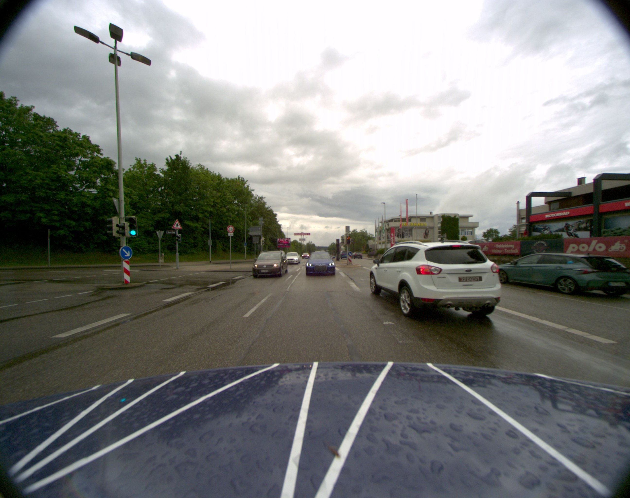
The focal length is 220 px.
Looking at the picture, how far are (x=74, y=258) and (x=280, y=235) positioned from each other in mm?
52047

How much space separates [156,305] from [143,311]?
0.62 metres

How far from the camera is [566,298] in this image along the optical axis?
291 inches

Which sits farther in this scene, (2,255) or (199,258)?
(199,258)

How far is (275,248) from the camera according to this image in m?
77.9

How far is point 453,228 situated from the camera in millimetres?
64917

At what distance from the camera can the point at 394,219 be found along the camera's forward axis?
72.9m

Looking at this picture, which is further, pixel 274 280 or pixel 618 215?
pixel 618 215

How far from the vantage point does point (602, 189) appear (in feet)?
88.5

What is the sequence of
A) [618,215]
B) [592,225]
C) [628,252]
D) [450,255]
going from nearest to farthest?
[450,255], [628,252], [618,215], [592,225]

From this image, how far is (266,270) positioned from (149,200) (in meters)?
27.2

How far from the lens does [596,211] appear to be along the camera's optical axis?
75.8 ft

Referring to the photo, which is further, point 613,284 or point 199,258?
point 199,258

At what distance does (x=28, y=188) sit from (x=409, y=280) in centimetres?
3152

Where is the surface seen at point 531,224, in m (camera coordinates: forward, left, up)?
(30.23, -29.47, 3.65)

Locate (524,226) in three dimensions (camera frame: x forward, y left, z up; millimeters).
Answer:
(32900, -30904, 3753)

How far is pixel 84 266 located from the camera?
1985cm

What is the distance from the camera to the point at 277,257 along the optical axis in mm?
15057

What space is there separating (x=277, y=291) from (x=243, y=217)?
124 ft

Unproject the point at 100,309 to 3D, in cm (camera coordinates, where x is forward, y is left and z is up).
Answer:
(657, 642, -173)

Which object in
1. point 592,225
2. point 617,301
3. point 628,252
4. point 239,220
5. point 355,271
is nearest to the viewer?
point 617,301

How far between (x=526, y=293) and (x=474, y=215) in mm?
72798

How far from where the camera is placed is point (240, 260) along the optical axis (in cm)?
3776
